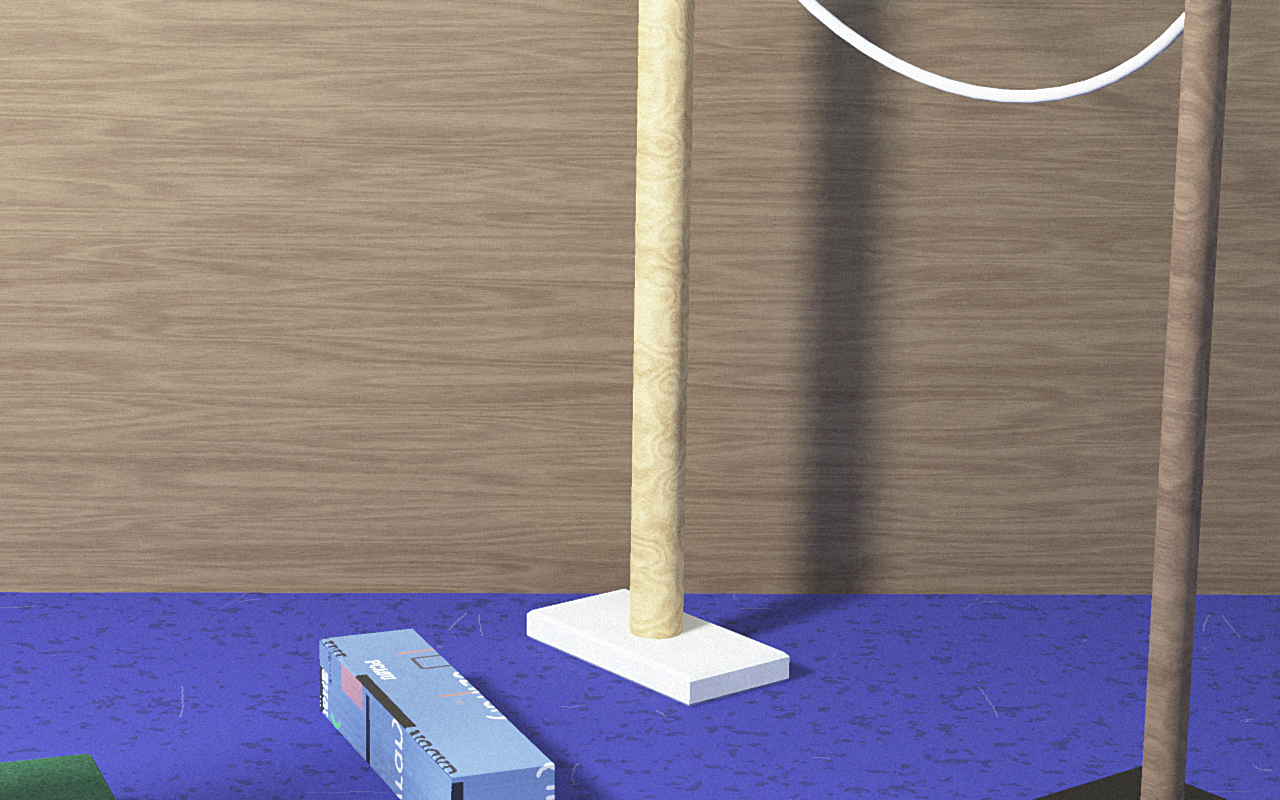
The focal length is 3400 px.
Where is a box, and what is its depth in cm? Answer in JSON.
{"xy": [425, 722], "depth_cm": 146.6}
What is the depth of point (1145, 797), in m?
1.399
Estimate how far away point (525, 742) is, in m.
1.444
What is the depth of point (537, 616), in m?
1.679
